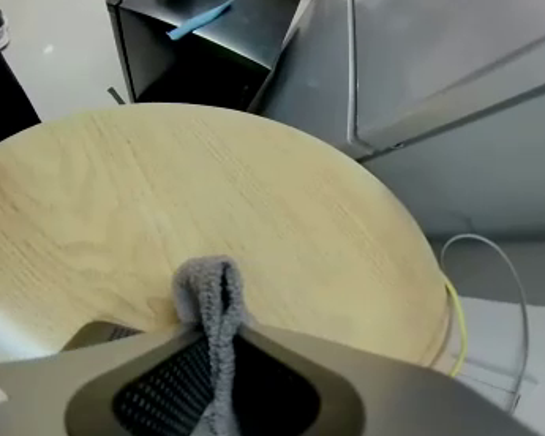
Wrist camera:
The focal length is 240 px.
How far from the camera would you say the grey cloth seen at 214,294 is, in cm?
10.0cm

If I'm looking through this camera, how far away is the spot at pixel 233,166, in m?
0.147m

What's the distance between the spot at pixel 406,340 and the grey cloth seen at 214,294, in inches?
7.4in

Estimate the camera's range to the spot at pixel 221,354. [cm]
9.5cm

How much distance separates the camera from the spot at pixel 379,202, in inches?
7.6in

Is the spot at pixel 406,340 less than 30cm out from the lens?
yes

